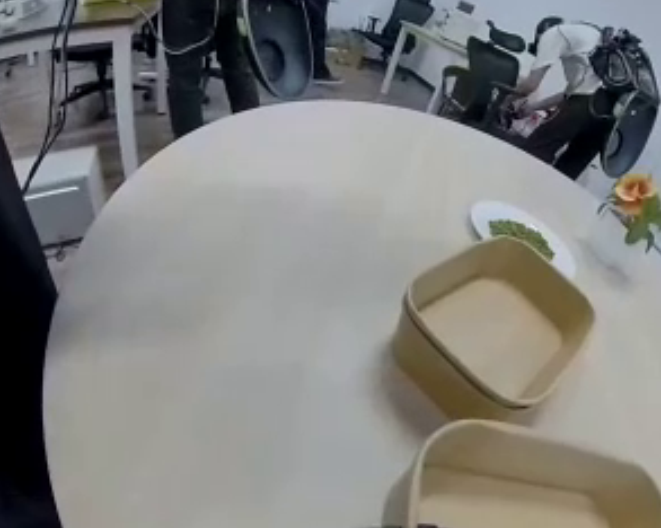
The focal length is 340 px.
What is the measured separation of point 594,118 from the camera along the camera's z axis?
1.438 metres

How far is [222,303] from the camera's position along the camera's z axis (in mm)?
258

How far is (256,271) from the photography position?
28.7 cm

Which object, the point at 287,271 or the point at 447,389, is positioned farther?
the point at 287,271

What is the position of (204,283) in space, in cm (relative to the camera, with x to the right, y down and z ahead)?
(-9.8, 1.2, 27.1)

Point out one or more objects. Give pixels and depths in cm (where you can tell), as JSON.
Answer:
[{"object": "white plate", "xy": [515, 231]}, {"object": "round table", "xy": [204, 355], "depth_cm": 22.4}, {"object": "small flower pot", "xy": [630, 206], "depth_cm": 37.3}]

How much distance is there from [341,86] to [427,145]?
328.4 centimetres

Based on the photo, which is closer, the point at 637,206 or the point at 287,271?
the point at 287,271

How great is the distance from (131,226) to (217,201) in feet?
0.270

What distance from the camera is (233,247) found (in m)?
0.305

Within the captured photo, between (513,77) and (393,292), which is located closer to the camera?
(393,292)

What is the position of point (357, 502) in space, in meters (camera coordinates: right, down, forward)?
(0.010, 0.132, 0.161)

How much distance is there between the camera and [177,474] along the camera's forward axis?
16.4 cm

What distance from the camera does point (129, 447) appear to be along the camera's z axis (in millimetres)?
172

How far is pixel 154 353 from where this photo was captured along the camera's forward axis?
0.220m

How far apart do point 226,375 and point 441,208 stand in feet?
1.060

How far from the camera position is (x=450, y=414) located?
204mm

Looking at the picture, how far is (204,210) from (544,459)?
338 millimetres
